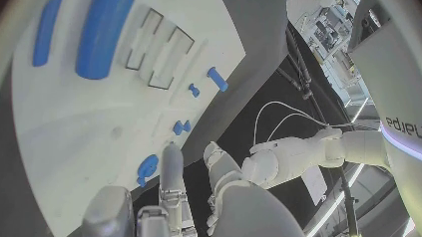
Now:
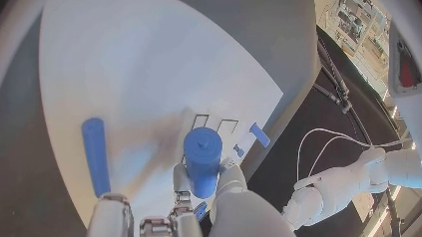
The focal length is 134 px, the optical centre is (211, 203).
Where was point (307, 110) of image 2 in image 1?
[269, 91]
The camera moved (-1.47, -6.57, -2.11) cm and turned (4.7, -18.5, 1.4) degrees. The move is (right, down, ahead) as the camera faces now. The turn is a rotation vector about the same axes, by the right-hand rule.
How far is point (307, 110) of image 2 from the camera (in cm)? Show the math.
Match in image 1: (269, 91)
Lens distortion: too large to triangulate
Estimated depth ≈ 52.3 cm
